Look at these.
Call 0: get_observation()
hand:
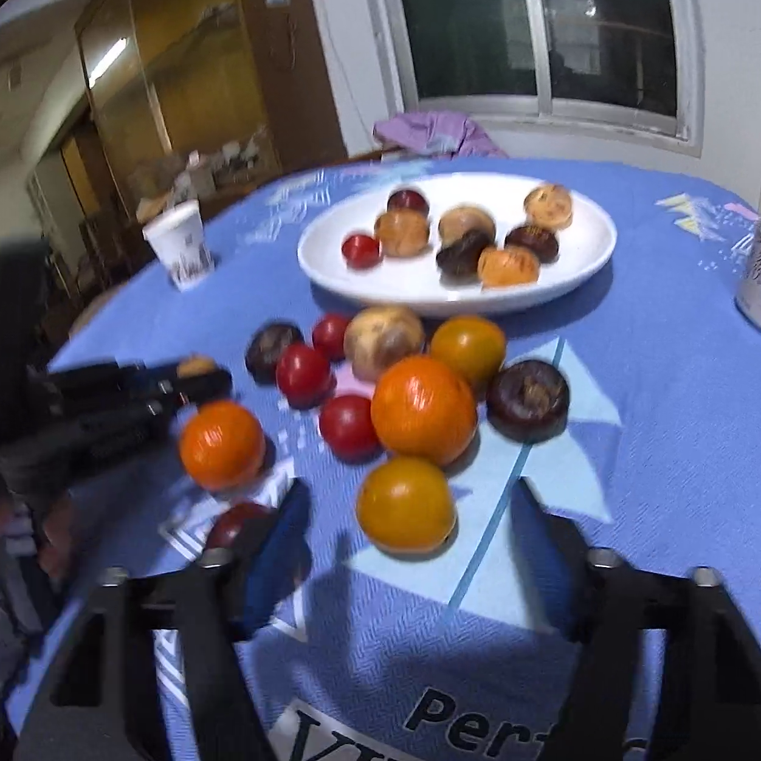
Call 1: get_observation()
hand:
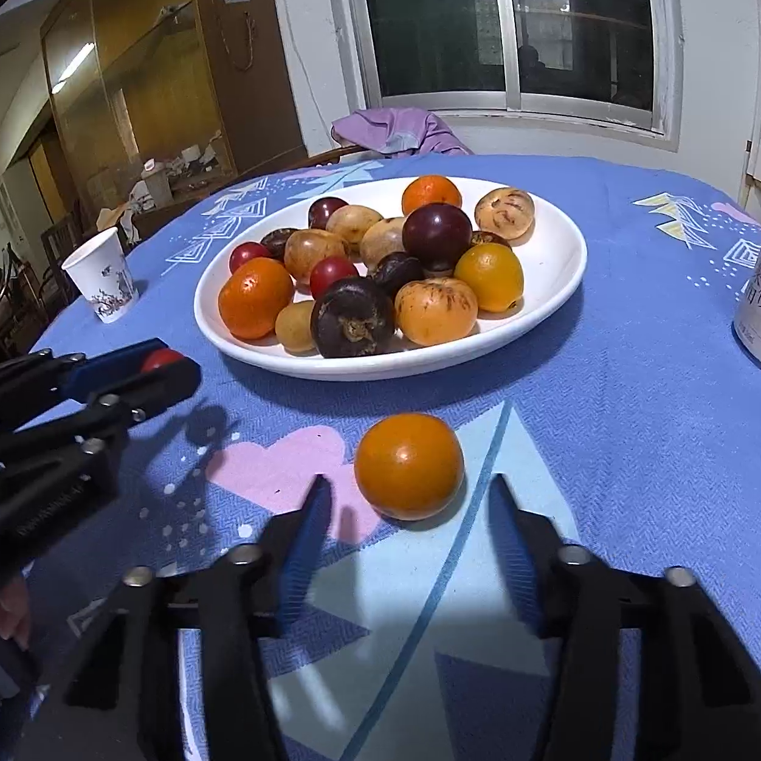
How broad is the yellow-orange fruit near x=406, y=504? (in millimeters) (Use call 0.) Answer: 36
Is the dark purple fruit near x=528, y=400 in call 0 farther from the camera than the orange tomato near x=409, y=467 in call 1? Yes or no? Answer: yes
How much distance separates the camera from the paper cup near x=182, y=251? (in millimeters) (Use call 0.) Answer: 334
